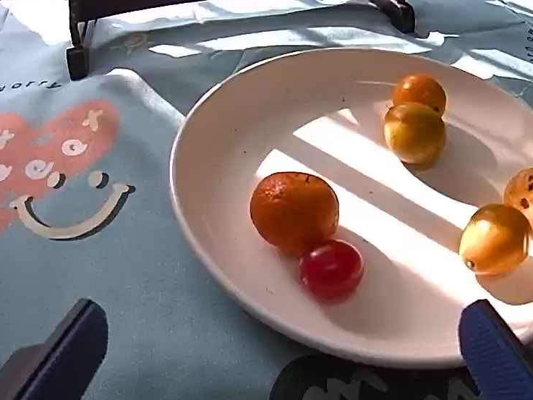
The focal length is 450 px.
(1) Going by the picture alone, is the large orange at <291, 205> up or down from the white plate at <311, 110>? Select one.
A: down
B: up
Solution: A
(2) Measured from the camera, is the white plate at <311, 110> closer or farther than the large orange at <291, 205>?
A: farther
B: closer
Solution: A
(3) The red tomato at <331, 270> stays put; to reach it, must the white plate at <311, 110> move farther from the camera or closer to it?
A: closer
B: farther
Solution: A
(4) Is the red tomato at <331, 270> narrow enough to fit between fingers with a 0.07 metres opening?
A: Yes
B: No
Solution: A
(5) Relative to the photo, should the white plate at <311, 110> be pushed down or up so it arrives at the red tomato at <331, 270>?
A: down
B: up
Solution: A
